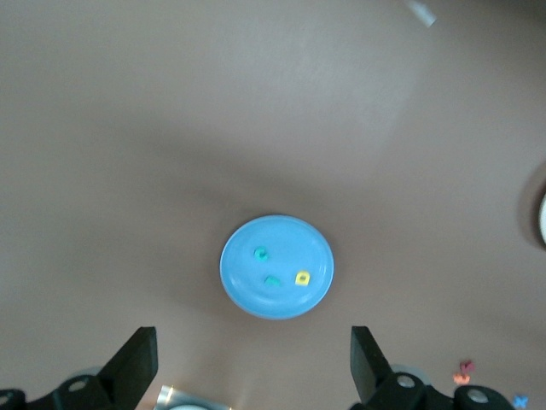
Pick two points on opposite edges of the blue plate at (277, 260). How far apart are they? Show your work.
True size ~ 19.8 cm
Edges: (220, 267), (333, 267)
Size in pixels = 333 - 220 = 113 px
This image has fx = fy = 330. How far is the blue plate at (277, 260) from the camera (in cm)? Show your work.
Distance from the camera = focal length * true size / size in pixels = 330 * 19.8 / 113 = 57.8 cm
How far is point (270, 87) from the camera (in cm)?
50.8
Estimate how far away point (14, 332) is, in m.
0.649
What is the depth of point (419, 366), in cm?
66.5
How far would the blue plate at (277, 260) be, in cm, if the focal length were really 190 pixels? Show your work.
Distance from the camera = focal length * true size / size in pixels = 190 * 19.8 / 113 = 33.3 cm
